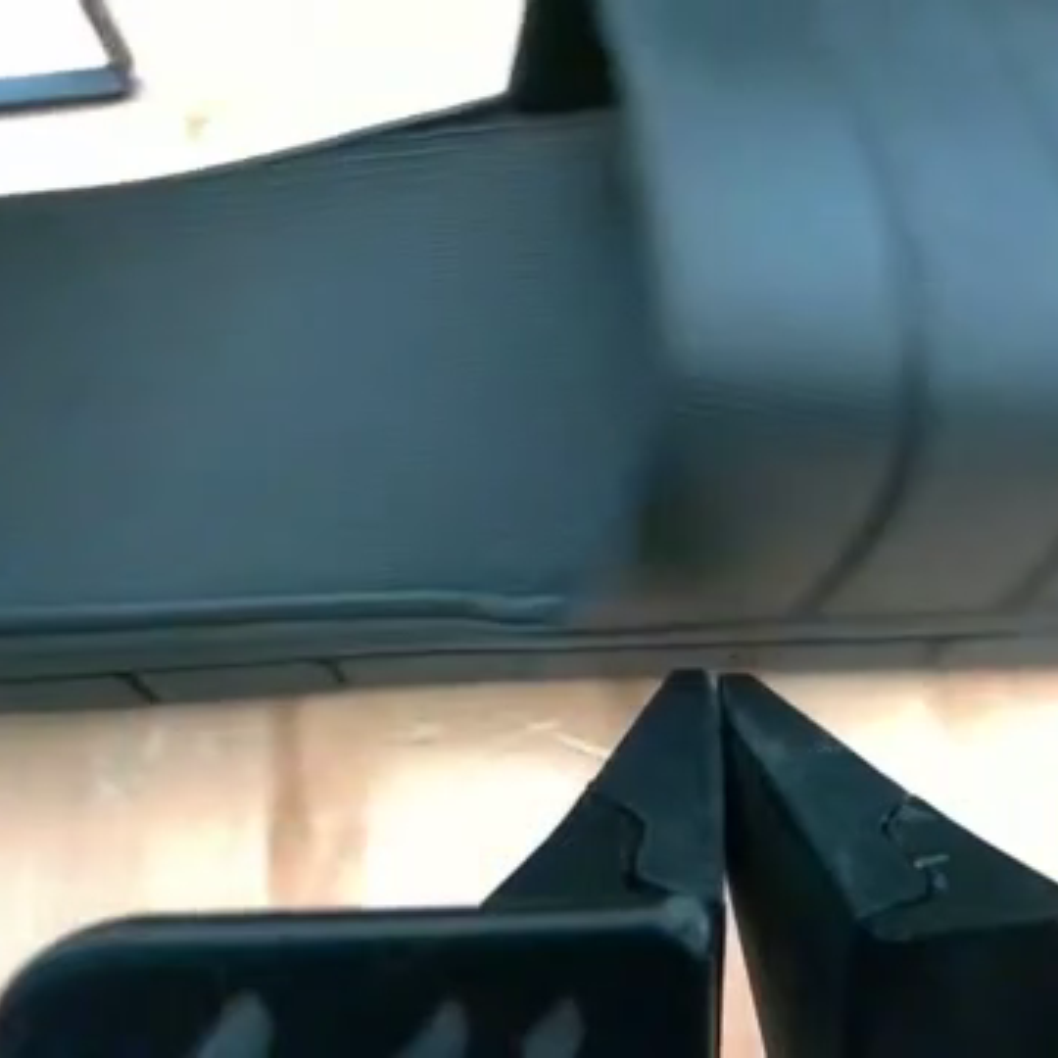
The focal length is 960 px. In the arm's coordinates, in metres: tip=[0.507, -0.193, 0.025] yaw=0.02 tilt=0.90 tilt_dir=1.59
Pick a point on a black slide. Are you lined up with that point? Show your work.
Black slide: pixel (859, 339)
Where the gripper would land if lowered vertically: (703, 772)
Gap right in the picture: about 0.014 m
Gap up in the picture: about 0.027 m
Picture right, in the arm's axes = (cos(yaw), sin(yaw)) = (cos(0.02), sin(0.02)) = (1.000, 0.020)
Picture up, in the arm's axes = (-sin(yaw), cos(yaw)) = (-0.020, 1.000)
Move = gap right * picture right + gap up * picture up = 0.014 * (1.000, 0.020) + 0.027 * (-0.020, 1.000) = (0.013, 0.027) m
Goal = tip + move = (0.507, -0.193) + (0.013, 0.027) = (0.520, -0.166) m
Distance to move = sqrt(0.013^2 + 0.027^2) = 0.030 m
Lined up (within 0.02 m)? 0.030 >= 0.02, so no
